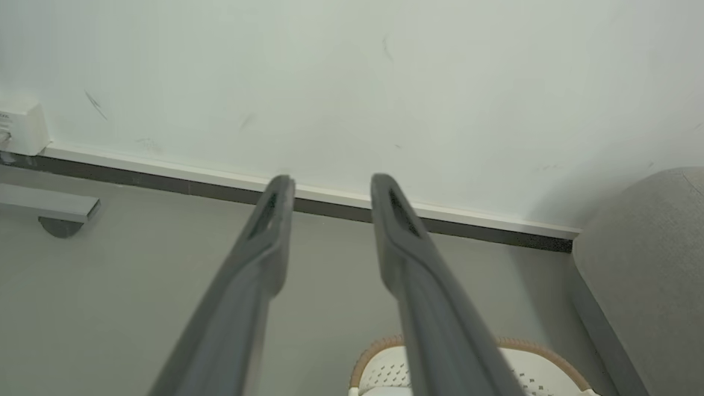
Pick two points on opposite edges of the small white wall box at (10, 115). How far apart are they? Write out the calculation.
Real span ≈ 10.8 cm
Edges: (5, 94), (20, 154)
Apparent span = √((20 − 5)² + (154 − 94)²) = 62 px
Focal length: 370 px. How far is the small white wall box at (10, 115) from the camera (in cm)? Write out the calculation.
Depth = focal length × real span ÷ apparent span = 370 × 10.8 ÷ 62 = 64.5 cm
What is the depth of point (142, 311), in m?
0.549
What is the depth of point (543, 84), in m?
0.599
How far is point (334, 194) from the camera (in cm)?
74.5
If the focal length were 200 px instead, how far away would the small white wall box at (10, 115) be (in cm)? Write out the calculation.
Depth = focal length × real span ÷ apparent span = 200 × 10.8 ÷ 62 = 34.8 cm
